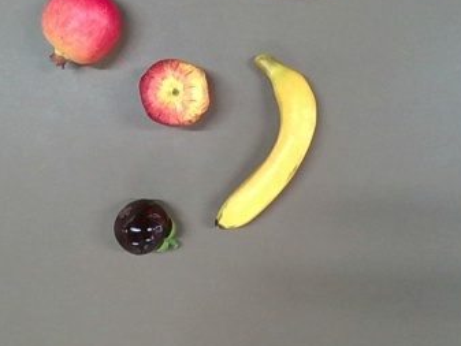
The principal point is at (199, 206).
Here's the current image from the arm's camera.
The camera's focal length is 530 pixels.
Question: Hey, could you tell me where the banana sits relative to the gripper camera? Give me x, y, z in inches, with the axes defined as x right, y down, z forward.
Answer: (3.9, -4.1, 21.4)

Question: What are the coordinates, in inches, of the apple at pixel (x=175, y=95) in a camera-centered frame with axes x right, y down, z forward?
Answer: (-0.9, -4.4, 20.7)

